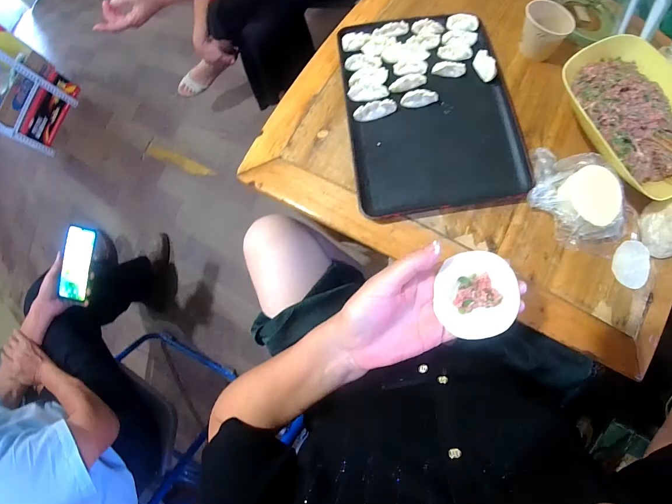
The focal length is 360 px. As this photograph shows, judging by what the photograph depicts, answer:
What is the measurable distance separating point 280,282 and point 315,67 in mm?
338

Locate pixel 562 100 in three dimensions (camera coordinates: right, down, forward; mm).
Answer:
(324, -237, 424)

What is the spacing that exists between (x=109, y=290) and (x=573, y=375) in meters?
1.205

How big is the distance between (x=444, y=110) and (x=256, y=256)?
0.360 metres

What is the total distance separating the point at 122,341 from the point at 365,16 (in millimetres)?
1314

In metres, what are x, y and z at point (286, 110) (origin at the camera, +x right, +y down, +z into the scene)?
(-0.079, -0.208, 0.501)

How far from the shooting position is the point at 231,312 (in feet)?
3.766

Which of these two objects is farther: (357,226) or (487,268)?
(357,226)

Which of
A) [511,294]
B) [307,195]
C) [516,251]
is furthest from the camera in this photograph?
[307,195]

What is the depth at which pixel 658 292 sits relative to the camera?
362 mm

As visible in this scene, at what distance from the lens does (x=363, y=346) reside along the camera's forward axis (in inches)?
11.42

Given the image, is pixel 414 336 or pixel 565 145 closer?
pixel 414 336

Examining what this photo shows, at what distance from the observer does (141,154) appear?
133.9 centimetres

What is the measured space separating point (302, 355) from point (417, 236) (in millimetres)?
211

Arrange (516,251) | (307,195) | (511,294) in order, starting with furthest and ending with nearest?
(307,195)
(516,251)
(511,294)

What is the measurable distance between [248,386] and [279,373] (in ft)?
0.171

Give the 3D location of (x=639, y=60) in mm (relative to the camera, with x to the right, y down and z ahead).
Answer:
(443, -315, 343)

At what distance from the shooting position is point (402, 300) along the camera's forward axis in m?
0.285

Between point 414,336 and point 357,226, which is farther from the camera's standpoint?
point 357,226

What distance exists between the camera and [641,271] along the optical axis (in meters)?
0.369

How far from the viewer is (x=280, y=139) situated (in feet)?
1.625

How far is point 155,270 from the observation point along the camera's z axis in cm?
116.8

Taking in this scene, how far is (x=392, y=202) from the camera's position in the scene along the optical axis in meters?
0.447
